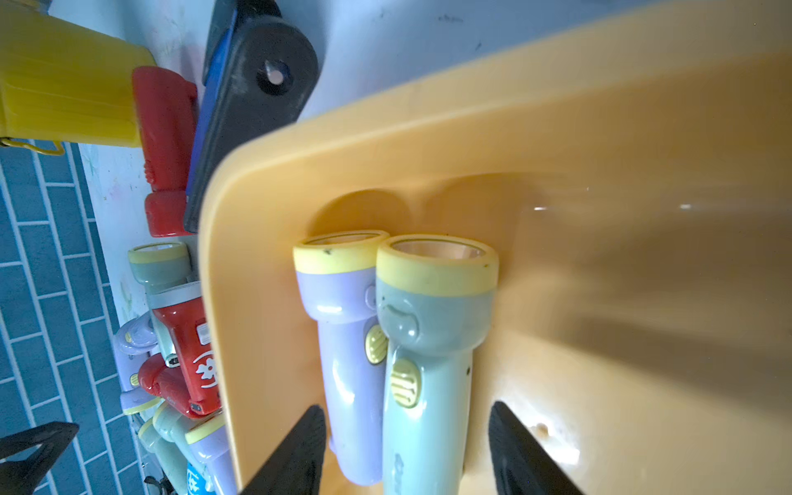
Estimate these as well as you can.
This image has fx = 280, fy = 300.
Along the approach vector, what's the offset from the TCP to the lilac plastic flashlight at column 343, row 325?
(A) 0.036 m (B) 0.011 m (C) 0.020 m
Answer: A
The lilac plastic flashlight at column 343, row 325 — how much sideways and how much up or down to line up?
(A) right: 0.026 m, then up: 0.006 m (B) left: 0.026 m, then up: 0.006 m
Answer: B
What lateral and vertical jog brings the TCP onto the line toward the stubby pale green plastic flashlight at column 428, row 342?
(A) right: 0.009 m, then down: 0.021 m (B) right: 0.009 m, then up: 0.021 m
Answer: B
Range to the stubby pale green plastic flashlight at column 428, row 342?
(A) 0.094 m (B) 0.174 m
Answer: A
